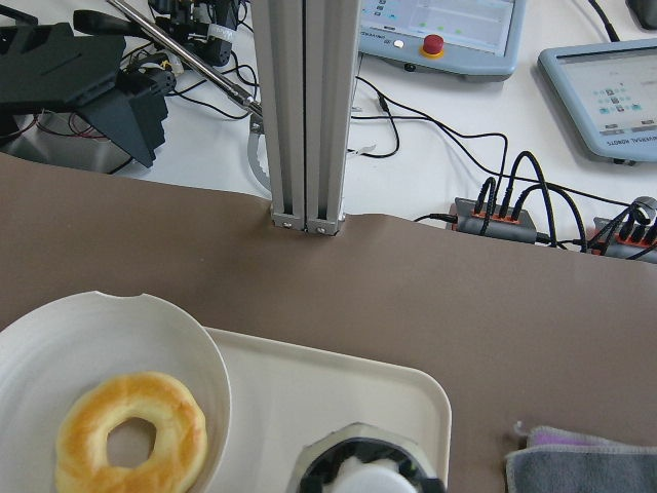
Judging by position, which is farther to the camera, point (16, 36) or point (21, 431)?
point (16, 36)

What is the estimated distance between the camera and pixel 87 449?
33.0 cm

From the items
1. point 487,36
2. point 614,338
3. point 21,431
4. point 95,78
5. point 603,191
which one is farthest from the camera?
point 487,36

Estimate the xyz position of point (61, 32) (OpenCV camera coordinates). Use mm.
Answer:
(-325, -258, 572)

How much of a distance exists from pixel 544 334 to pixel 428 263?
11.9 centimetres

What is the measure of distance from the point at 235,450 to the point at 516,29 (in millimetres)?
713

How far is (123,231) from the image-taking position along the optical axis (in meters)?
0.457

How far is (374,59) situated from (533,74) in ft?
0.808

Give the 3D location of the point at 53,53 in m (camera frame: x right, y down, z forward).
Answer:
(-0.319, -0.221, 0.547)

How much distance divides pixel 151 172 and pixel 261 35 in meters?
0.389

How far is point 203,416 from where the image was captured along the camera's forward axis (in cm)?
36.0

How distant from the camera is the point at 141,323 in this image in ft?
1.296

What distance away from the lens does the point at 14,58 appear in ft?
1.771

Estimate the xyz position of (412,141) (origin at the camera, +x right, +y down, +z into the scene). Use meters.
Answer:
(0.115, -0.145, 0.661)

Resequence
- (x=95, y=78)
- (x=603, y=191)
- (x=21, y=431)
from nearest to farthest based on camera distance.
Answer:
(x=21, y=431) → (x=95, y=78) → (x=603, y=191)

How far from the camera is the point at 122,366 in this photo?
1.267 feet

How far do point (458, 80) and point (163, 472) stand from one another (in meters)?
0.645

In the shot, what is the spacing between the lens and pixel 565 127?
2.233 ft

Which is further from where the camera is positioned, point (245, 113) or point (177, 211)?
point (245, 113)

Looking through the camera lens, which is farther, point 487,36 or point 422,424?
point 487,36

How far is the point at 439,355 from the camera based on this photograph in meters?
0.409

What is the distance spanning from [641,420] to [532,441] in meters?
0.102

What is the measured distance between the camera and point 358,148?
0.653 m
